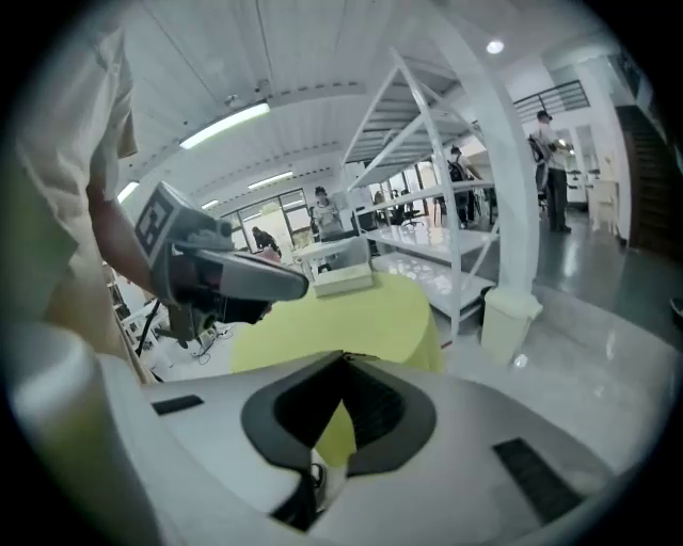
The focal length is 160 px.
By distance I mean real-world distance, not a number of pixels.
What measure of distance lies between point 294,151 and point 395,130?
301.7 cm

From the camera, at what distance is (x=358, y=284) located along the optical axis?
1.889 ft

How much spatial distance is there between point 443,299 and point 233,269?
1.452 m

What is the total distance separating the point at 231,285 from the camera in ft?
0.402

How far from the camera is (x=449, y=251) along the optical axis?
3.134ft

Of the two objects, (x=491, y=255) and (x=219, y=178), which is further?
(x=219, y=178)

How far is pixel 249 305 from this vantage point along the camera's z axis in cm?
16.8

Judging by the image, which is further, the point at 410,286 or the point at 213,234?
the point at 410,286

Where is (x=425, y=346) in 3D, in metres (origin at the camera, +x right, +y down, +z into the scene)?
(0.165, 0.157, 0.286)

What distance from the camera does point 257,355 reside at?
1.118ft

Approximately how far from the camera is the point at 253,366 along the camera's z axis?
1.007 ft

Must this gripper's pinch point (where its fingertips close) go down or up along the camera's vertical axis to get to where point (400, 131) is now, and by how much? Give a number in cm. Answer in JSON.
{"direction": "up", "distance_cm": 131.0}

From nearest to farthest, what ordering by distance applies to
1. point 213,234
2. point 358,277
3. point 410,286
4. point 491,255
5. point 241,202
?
point 213,234
point 410,286
point 358,277
point 491,255
point 241,202

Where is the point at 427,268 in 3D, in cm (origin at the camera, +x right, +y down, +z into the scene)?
(104.0, -0.2, 186.4)

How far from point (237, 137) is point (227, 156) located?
627 millimetres

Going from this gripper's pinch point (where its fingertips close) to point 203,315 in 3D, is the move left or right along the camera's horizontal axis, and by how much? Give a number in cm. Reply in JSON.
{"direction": "left", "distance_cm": 13.5}

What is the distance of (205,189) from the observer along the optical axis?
3.031 meters

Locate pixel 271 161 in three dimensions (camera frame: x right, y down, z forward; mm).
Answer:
(-1711, -2541, 3212)

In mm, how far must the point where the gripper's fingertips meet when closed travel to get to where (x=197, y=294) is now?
141

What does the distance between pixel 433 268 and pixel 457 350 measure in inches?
44.19

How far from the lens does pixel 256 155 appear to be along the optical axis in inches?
108.90

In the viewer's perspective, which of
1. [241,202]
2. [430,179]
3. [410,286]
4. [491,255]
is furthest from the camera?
[430,179]

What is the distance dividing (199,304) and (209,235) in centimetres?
7.1

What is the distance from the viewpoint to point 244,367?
305 millimetres

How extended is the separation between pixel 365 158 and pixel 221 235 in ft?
9.197

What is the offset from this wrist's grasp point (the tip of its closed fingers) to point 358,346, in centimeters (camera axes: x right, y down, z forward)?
(3.7, 10.9, 20.8)

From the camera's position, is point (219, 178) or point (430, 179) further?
point (430, 179)
